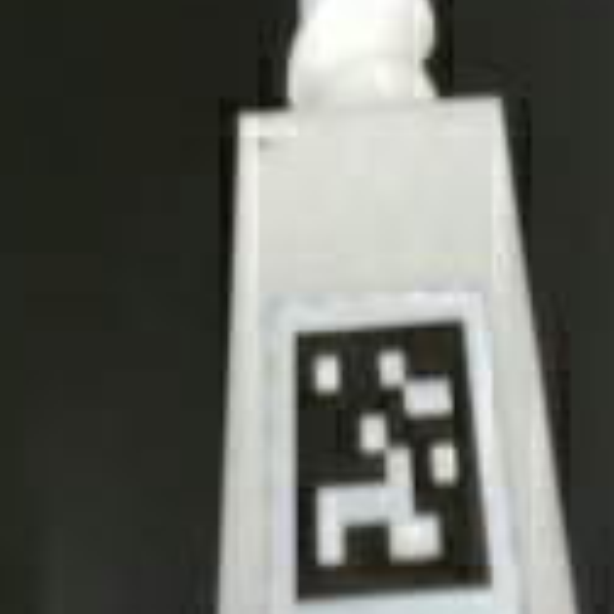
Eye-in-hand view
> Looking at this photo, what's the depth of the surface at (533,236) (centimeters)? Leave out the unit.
16.3
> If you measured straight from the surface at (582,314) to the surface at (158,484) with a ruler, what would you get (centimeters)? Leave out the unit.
9.5
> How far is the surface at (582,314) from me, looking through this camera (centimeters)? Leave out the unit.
15.7
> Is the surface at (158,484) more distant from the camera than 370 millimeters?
nope
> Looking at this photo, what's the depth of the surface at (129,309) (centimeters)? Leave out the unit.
18.7
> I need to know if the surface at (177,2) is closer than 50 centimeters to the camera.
yep
